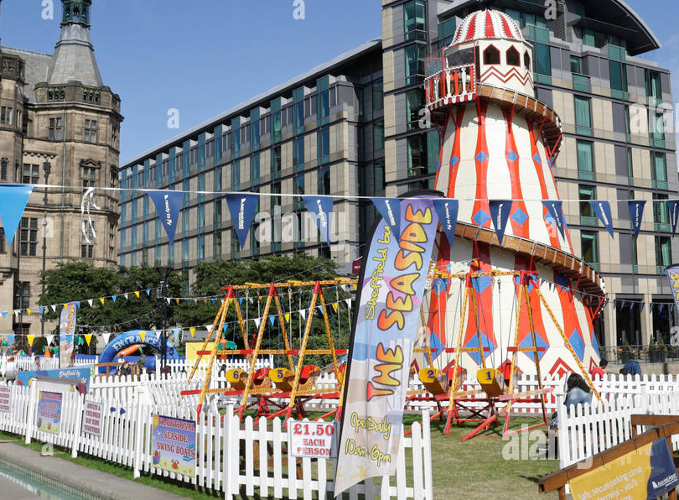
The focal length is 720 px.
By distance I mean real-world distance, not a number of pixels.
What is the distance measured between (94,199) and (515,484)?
57498mm

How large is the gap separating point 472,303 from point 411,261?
15657 mm

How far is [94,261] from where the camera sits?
61.5 metres

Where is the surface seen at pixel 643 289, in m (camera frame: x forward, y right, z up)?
(52.01, 21.35, -2.77)

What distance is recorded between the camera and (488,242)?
22.5 meters

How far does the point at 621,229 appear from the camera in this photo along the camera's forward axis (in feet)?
168

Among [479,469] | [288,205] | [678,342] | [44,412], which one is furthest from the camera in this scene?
[288,205]

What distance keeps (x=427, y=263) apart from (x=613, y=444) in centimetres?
538

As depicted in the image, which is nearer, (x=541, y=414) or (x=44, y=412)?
(x=44, y=412)

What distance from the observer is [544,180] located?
79.4ft

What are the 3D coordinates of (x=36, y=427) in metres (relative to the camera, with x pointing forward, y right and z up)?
(15.12, -6.53, -3.82)

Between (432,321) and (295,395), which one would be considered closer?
(295,395)

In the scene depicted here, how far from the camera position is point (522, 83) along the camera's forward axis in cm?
2437

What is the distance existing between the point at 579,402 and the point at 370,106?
1820 inches

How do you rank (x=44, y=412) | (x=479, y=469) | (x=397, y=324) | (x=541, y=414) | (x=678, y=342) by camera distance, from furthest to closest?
(x=678, y=342), (x=541, y=414), (x=44, y=412), (x=479, y=469), (x=397, y=324)

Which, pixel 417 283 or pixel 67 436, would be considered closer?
pixel 417 283

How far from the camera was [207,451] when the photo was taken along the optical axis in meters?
9.60

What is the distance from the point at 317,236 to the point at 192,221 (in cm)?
2152

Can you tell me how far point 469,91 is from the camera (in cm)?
2379

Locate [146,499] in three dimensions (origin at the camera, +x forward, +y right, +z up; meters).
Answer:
(9.00, -2.46, -3.18)

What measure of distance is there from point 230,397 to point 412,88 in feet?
119

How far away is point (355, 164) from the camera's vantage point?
56.8 metres

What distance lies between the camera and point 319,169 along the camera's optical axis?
58363 mm
